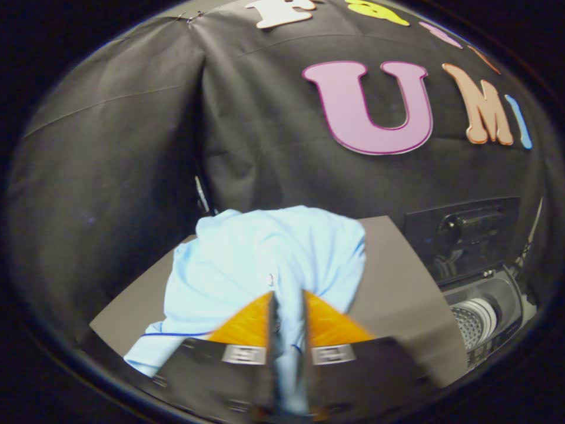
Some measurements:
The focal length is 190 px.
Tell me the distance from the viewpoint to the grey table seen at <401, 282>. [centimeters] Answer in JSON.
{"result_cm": 13.7}
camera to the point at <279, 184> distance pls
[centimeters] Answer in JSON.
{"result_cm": 51.1}
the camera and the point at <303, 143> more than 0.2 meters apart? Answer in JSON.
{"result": true}
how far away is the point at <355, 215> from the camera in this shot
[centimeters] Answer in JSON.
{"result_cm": 50.5}
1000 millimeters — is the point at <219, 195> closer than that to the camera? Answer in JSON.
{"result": true}
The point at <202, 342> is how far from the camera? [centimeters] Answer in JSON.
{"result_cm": 6.2}
